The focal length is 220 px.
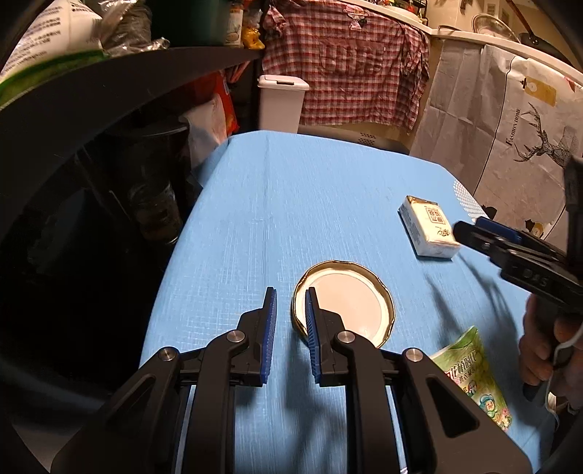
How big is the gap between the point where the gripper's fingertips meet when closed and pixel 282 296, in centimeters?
3.0

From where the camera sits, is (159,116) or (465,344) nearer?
(465,344)

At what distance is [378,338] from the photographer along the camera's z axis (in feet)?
0.465

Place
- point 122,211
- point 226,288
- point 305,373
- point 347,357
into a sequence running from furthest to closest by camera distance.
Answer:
1. point 122,211
2. point 226,288
3. point 305,373
4. point 347,357

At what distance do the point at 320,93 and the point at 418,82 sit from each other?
1.701 ft

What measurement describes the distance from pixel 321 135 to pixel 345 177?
978 mm

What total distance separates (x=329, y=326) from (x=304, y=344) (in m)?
0.061

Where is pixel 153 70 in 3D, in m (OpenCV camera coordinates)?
(-0.098, -0.118, 0.103)

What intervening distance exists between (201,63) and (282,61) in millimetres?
846

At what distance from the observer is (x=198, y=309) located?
0.141 m

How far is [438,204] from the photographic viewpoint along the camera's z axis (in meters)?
0.290

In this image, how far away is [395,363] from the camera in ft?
0.223

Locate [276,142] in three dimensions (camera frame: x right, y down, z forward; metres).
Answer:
(-0.026, -0.152, 0.336)

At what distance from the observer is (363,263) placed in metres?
0.191

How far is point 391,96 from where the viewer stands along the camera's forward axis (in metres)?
0.878

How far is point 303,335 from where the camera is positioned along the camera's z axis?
14.0 centimetres

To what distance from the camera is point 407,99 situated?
2.878 ft

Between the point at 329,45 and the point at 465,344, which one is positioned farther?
the point at 329,45

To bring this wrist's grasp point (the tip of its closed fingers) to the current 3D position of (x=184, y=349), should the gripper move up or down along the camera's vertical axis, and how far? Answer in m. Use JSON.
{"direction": "down", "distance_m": 0.038}

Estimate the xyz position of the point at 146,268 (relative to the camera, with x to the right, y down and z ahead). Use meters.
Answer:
(-0.231, 0.049, 0.300)

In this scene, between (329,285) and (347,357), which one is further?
(329,285)

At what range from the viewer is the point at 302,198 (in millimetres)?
241

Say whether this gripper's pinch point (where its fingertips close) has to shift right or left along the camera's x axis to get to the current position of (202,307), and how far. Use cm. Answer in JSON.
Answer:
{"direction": "left", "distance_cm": 6.2}

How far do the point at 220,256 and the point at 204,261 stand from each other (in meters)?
0.014

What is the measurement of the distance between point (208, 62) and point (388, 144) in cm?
121.7

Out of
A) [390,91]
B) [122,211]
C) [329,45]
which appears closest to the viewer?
[122,211]

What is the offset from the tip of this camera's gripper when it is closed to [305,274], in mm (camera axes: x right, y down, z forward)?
(10, -7, 39)
